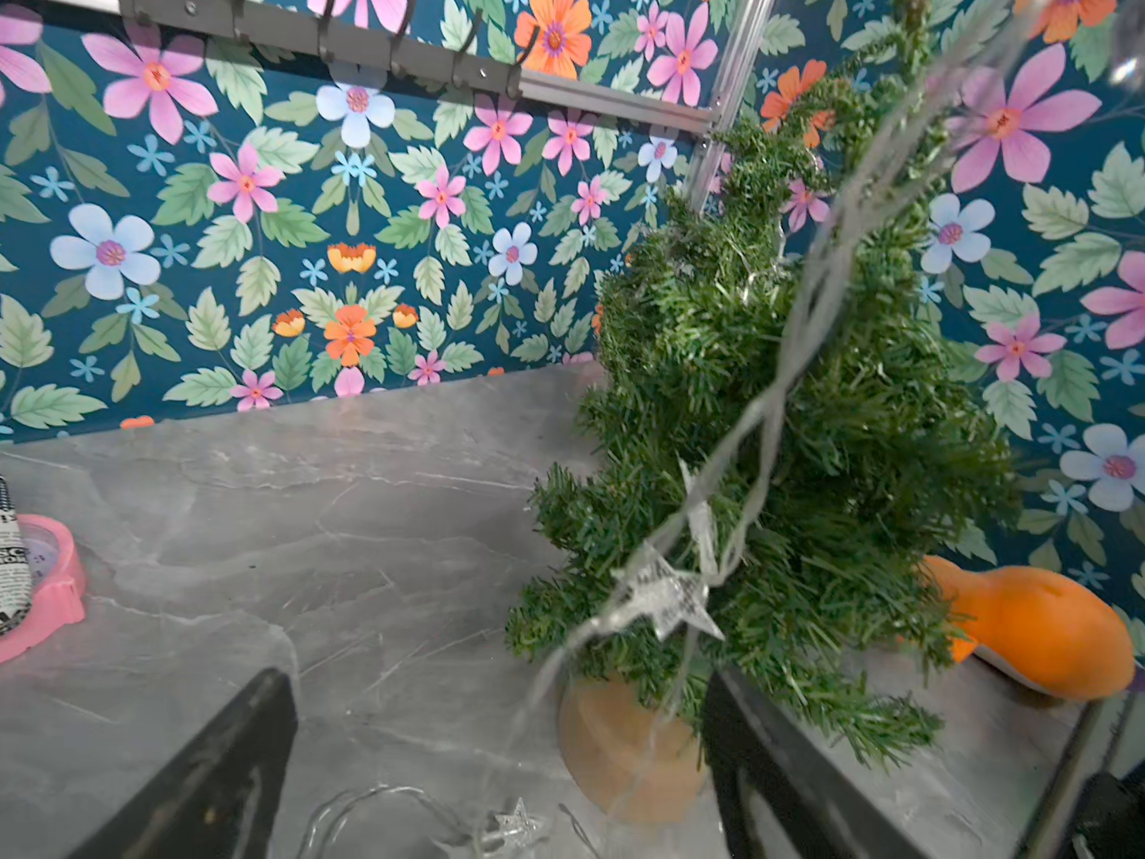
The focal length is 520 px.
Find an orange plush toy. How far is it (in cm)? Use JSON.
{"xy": [1040, 625], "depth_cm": 49.2}
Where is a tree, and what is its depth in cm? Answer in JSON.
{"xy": [896, 461], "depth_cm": 22.0}
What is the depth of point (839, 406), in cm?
22.4
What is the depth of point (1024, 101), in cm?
58.9
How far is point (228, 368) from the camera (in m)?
0.638
